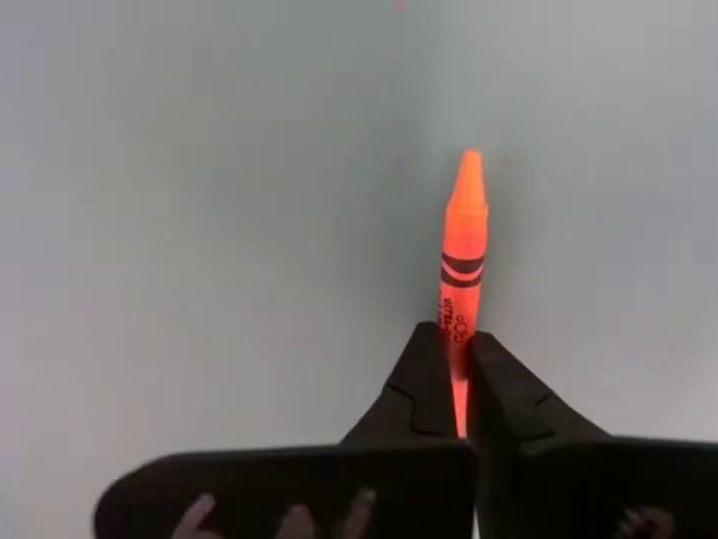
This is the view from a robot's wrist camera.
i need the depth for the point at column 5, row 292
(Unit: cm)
11.4 centimeters
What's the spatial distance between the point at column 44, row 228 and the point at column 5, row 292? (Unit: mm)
21 millimeters
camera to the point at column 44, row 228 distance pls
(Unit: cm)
10.6 centimeters
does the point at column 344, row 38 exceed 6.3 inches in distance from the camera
no
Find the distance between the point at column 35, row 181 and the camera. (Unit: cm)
10.1 centimeters
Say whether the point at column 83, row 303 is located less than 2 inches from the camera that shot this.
no
